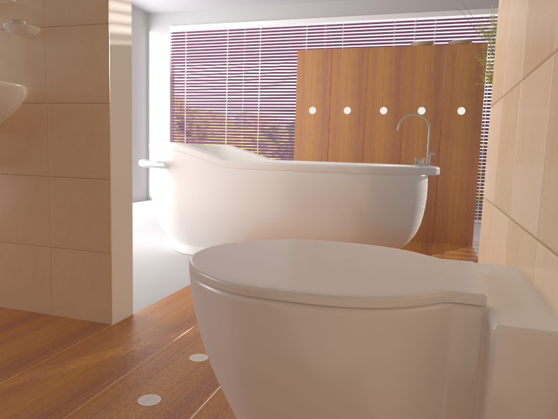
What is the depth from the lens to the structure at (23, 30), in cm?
171.7
